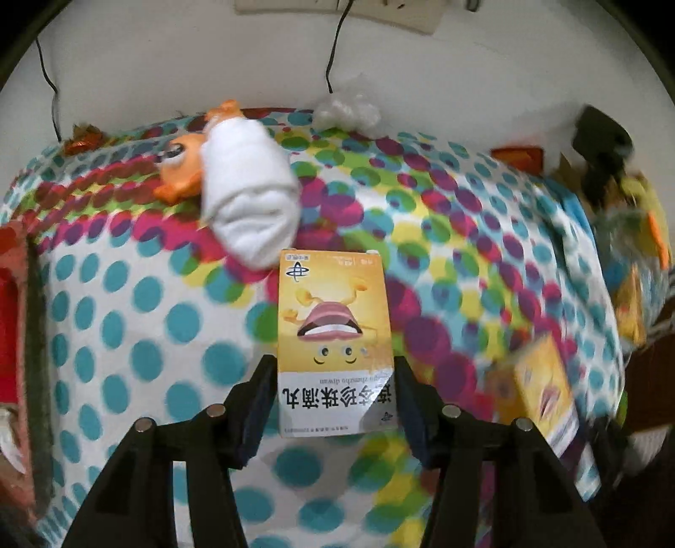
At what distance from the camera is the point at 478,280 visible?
167mm

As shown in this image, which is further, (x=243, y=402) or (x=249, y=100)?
(x=249, y=100)

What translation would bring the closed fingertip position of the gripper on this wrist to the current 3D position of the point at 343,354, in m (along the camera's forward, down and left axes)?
(-0.029, -0.009, -0.004)

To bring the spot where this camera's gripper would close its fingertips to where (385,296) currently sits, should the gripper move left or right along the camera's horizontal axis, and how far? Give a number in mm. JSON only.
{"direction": "right", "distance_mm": 24}

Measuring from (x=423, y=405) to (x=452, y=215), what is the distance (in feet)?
0.528

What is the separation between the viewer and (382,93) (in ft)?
0.637

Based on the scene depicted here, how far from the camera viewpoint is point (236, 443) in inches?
2.47

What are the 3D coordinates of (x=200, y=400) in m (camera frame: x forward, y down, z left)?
(0.114, 0.057, 0.069)

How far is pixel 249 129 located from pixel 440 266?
14.6 centimetres

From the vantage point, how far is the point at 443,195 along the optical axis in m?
0.194

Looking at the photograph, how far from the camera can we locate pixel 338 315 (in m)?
0.108

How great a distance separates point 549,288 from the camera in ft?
0.565

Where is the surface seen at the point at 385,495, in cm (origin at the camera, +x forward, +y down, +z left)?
(10.7, 11.2, -2.9)

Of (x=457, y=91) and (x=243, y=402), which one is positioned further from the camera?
(x=457, y=91)

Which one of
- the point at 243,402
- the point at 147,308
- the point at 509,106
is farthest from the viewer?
the point at 509,106

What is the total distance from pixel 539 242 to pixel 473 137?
0.140 meters

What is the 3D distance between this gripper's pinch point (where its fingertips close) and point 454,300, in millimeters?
89

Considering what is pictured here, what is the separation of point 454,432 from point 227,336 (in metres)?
0.115

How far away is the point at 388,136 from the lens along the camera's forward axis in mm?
216

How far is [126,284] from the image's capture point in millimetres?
129

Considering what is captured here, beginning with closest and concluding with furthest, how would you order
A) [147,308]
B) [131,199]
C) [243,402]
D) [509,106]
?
[243,402] → [147,308] → [131,199] → [509,106]

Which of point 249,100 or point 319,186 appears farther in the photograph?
point 249,100

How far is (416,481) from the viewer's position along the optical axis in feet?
0.365

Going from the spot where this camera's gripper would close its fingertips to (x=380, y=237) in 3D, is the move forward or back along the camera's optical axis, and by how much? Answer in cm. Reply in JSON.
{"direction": "forward", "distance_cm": 3.6}

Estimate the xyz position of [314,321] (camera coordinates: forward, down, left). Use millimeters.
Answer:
(106, 13, 8)

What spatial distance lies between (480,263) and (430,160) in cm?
11.1

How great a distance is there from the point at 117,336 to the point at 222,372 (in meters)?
0.076
